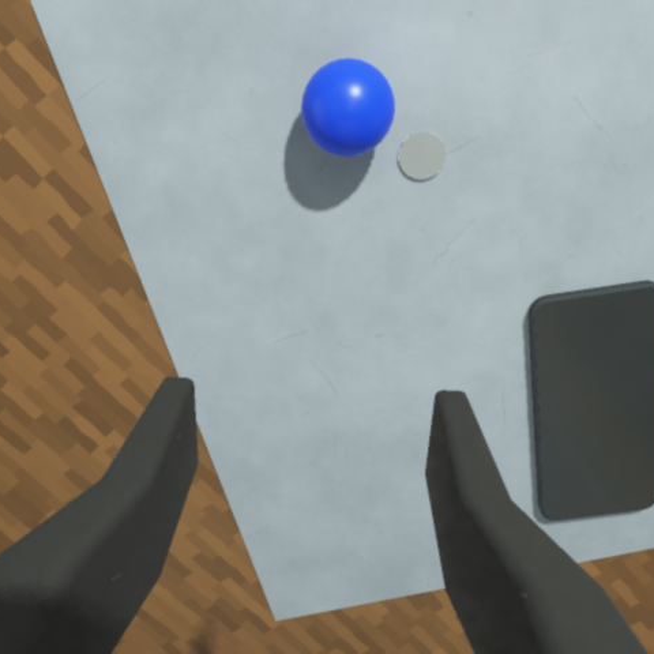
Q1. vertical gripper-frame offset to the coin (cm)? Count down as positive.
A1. -0.9

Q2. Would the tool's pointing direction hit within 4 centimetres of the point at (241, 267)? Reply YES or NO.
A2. NO.

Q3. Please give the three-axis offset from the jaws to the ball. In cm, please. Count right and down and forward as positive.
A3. +0.7, -3.8, +18.8

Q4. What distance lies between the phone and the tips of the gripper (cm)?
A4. 29.3

